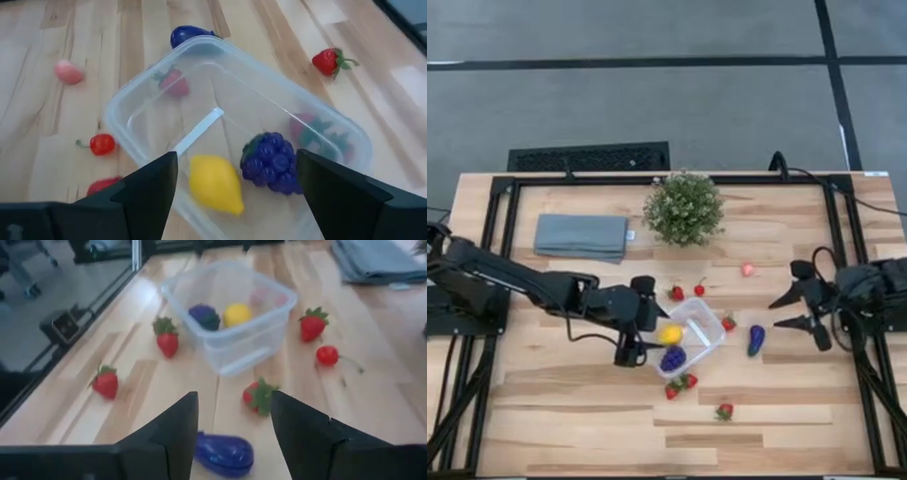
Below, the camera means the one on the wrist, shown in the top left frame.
Relative to the gripper's fingertips, the yellow lemon at (213,183) is positioned 12 mm left, 55 mm down and 56 mm forward.
Distance from the fingertips to the tupperware at (314,127): 94 mm.
